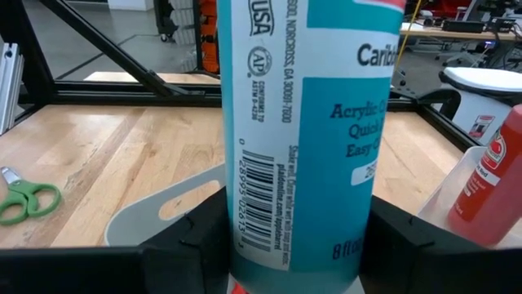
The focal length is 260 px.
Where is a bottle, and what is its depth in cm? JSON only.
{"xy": [308, 49], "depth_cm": 5.6}
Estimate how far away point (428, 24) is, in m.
1.97
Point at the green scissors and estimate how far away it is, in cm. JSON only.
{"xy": [22, 189], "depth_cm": 29.8}
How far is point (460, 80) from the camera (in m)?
1.48
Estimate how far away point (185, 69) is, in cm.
264.8
